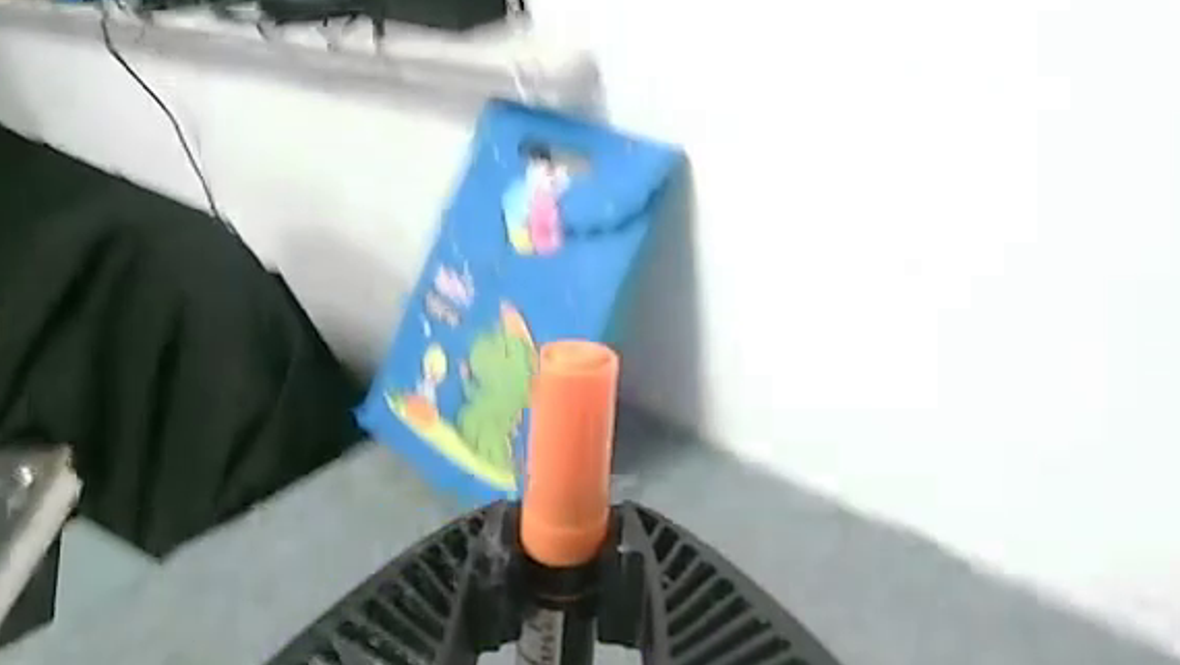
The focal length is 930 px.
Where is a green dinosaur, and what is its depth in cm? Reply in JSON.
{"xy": [504, 357], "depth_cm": 63.6}
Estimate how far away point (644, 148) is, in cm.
60.8
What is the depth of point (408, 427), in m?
0.676
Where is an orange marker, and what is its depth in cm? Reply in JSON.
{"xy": [568, 492], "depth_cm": 11.7}
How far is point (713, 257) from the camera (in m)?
0.610
